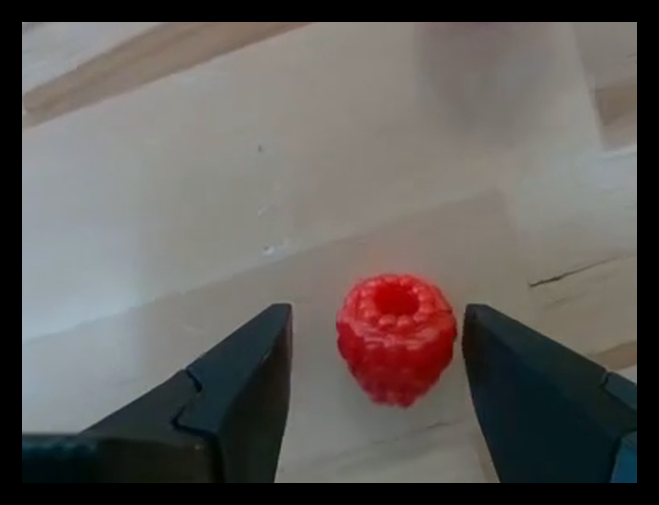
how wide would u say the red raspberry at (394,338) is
My estimate is 23 mm.

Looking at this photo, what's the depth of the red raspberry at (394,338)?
Around 100 mm.

